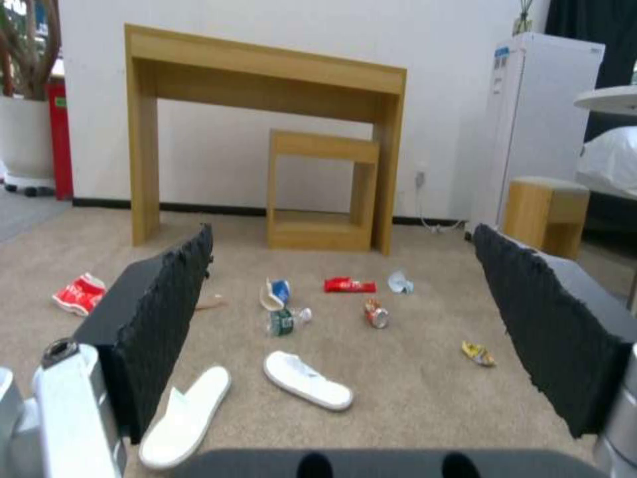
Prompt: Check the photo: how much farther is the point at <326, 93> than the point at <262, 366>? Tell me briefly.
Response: Something like 94 cm.

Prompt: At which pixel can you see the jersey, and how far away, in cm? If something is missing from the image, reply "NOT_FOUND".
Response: NOT_FOUND

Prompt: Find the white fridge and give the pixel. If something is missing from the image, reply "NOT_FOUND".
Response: <537, 126>

